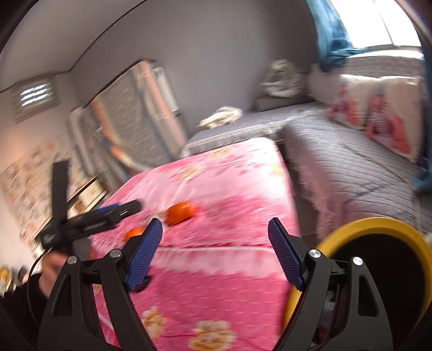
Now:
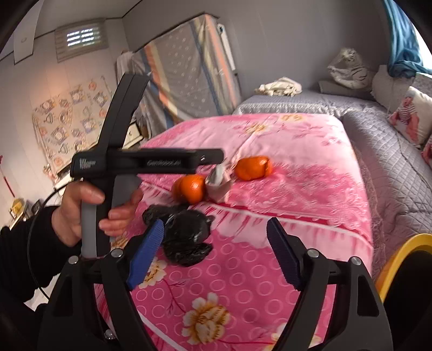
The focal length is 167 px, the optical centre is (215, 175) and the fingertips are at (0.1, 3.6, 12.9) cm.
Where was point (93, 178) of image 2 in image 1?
[59, 247]
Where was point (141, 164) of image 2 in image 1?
[82, 230]
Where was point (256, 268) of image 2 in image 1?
[182, 287]
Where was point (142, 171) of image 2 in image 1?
[87, 234]
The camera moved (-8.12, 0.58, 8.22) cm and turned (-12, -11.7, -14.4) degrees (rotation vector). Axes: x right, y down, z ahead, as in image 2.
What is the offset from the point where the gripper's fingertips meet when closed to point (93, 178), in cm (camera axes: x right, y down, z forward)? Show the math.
Same point in image 1: (59, 247)
Lens distortion: too large to triangulate
Depth by eye ≈ 12.5 cm
Right of the camera ≈ -11.5 cm
Down from the camera ≈ 0.3 cm
Offset = (right, down, depth) - fingertips = (-11.5, 0.3, 12.5) - (0.1, 3.6, 12.9) = (-11.6, -3.3, -0.4) cm
Would the fingertips close on that exact spot? no
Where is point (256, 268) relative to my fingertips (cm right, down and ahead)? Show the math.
Same point in image 1: (182, 287)
Lens distortion: too large to triangulate
Depth by eye ≈ 14.3 cm
Right of the camera ≈ 4.1 cm
Down from the camera ≈ 9.2 cm
Offset = (right, down, depth) - fingertips = (4.1, 9.2, 14.3) - (0.1, 3.6, 12.9) = (4.0, 5.6, 1.4) cm
Would the fingertips close on that exact spot? no
